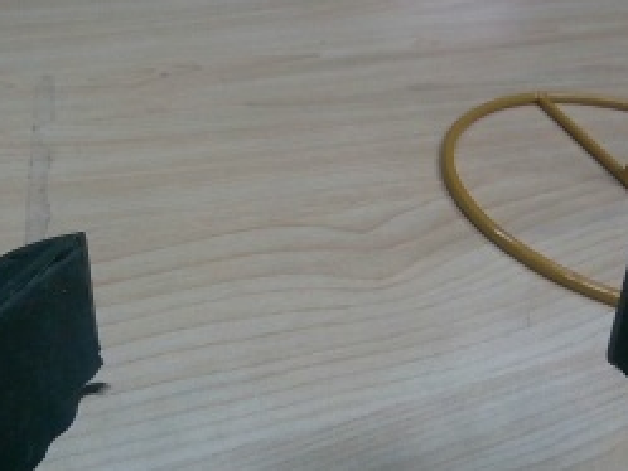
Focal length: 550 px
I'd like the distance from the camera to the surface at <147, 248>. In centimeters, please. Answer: 20 cm
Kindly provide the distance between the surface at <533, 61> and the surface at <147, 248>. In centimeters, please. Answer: 27 cm
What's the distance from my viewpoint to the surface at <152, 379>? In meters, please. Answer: 0.16 m
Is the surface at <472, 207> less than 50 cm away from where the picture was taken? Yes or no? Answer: Yes
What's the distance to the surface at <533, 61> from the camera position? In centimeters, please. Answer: 34 cm
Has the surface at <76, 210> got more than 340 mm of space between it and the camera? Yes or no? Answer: No
